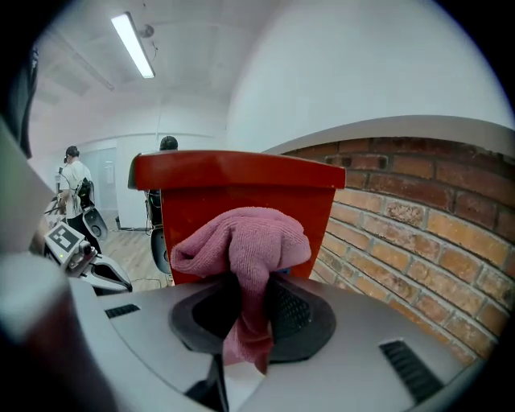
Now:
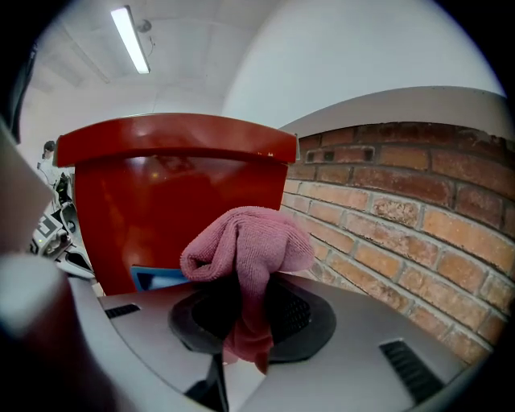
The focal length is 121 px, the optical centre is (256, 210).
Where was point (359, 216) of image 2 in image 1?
[374, 217]
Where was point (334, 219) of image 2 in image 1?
[352, 220]
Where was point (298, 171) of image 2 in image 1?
hidden
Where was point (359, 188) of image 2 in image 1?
[374, 193]
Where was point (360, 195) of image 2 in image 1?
[375, 199]
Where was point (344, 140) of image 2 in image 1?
[361, 148]
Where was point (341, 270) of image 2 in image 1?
[359, 265]
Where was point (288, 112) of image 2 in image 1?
[311, 123]
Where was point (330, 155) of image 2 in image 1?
[347, 162]
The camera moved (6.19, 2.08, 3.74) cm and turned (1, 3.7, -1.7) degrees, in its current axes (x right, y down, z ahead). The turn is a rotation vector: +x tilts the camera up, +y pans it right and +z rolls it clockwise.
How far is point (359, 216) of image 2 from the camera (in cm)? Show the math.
Match in image 1: (374, 217)
Lens distortion: too large to triangulate
Estimated depth ≈ 24.6 cm
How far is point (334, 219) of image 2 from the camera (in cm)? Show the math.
Match in image 1: (352, 220)
Lens distortion: too large to triangulate
Estimated depth ≈ 30.7 cm
